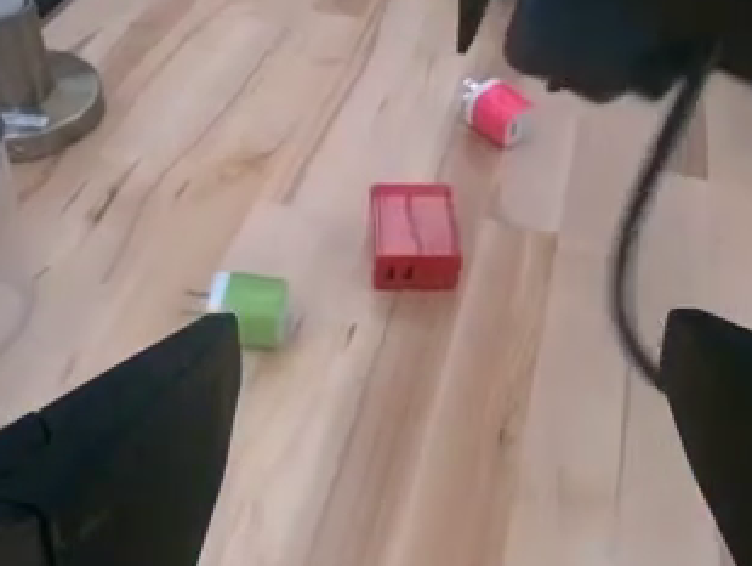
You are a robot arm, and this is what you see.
(1) Is the red plug block @ (416, 236)'s width bigger than 2 centimeters? Return a boolean.
Solution: True
(2) What's the camera's distance to the red plug block @ (416, 236)? A rough figure will do.
Solution: 43 centimeters
